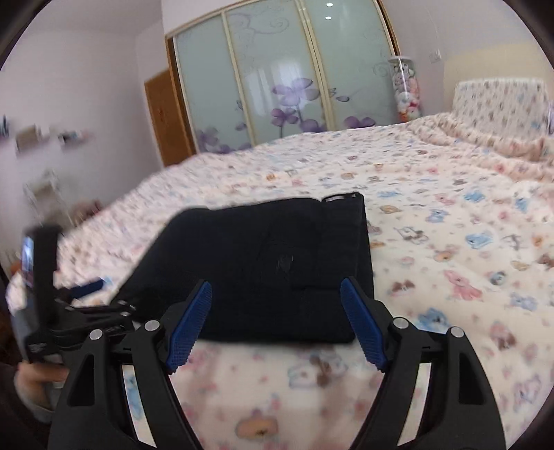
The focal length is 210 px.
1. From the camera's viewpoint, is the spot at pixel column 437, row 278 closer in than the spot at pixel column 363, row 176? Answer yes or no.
Yes.
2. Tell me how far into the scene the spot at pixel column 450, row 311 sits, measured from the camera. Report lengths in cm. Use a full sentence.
The depth of the spot at pixel column 450, row 311 is 12.5cm.
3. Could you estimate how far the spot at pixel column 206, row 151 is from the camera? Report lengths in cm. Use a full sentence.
Relative to the camera, the spot at pixel column 206, row 151 sits at a depth of 239.8cm.
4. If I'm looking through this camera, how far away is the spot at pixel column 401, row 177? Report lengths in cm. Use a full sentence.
The camera is separated from the spot at pixel column 401, row 177 by 41.8cm.
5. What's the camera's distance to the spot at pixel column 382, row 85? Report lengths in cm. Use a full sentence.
The estimated depth of the spot at pixel column 382, row 85 from the camera is 163.6cm.
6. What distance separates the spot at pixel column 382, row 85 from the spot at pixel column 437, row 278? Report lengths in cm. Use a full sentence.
The spot at pixel column 382, row 85 and the spot at pixel column 437, row 278 sit about 228.6cm from each other.
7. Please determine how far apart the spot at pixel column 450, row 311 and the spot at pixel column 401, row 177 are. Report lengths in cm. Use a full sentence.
The distance of the spot at pixel column 450, row 311 from the spot at pixel column 401, row 177 is about 37.2cm.
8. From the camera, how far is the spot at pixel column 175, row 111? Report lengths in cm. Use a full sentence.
The depth of the spot at pixel column 175, row 111 is 259.6cm.
